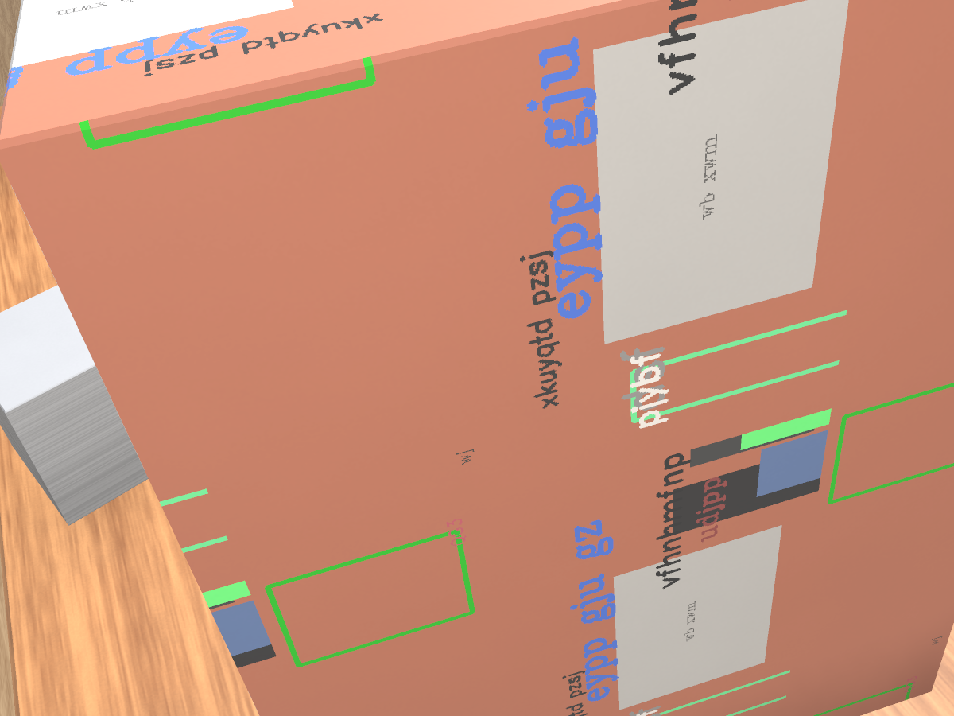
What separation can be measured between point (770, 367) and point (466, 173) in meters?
0.074

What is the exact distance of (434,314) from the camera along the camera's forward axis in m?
0.155

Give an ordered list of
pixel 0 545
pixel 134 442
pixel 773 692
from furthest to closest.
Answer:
pixel 0 545
pixel 773 692
pixel 134 442

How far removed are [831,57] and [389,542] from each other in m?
0.108

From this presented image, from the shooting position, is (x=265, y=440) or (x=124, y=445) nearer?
(x=265, y=440)

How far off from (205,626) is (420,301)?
0.700 ft

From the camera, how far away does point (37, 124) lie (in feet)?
0.409

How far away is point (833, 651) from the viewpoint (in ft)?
0.832

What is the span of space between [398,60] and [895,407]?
126mm

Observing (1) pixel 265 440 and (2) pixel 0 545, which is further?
(2) pixel 0 545

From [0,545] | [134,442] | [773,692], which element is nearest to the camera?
[134,442]

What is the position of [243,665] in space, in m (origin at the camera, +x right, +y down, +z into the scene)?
(-0.044, 0.058, 0.194)

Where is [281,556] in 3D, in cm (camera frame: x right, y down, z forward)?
(-3.4, 3.5, 17.9)

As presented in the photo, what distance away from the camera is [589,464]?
0.610ft

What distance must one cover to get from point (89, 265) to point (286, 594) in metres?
0.076

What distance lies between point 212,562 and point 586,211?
0.087 m

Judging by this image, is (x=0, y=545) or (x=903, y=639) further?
(x=0, y=545)

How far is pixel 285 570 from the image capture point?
181 mm

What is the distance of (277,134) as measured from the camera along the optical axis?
13.1cm

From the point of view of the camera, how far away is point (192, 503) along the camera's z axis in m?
0.165

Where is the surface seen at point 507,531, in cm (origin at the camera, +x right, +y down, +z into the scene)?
(0.6, 3.2, 19.1)

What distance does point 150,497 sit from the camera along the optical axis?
374 mm

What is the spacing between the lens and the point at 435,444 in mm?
172
